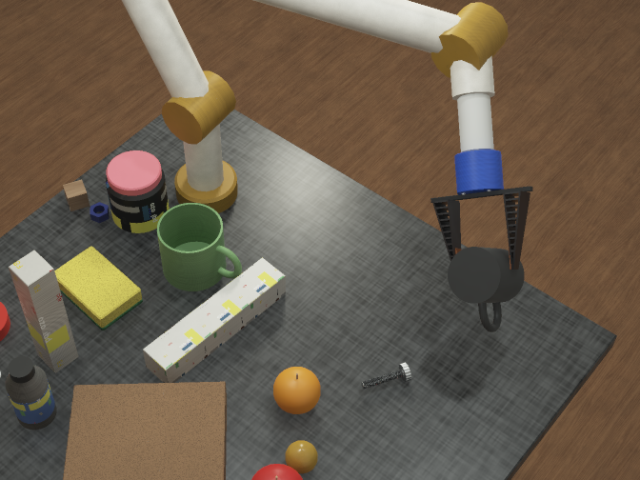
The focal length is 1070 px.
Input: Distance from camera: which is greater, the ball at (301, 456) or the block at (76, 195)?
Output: block
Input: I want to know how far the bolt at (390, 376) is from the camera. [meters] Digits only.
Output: 1.38
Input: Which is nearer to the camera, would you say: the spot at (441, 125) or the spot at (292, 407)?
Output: spot at (292, 407)
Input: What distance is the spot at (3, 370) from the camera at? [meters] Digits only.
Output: 1.39
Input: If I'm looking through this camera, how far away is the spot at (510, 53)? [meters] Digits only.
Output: 2.91
